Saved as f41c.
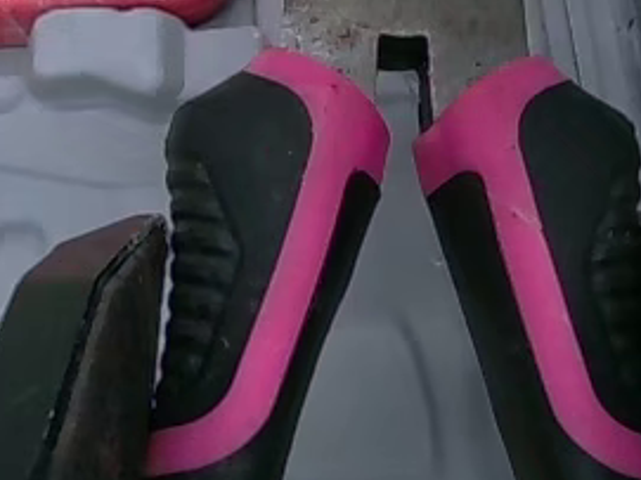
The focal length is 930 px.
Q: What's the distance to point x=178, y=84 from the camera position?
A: 18.8 cm
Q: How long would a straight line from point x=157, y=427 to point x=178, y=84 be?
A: 12.0 cm
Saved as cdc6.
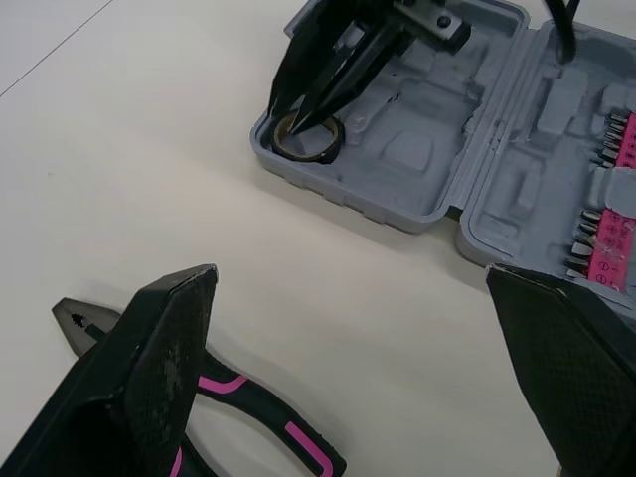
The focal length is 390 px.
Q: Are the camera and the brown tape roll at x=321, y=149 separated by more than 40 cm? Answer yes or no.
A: no
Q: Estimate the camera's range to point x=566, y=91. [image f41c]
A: 8.9 cm
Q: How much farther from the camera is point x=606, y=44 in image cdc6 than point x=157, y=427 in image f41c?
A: 18.0 cm
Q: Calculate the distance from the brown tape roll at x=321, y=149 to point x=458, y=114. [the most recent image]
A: 9.4 cm
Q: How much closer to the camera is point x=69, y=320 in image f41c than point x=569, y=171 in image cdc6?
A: 15.3 cm
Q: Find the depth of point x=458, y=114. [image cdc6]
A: 25.1 cm
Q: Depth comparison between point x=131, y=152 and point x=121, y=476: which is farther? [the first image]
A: point x=131, y=152
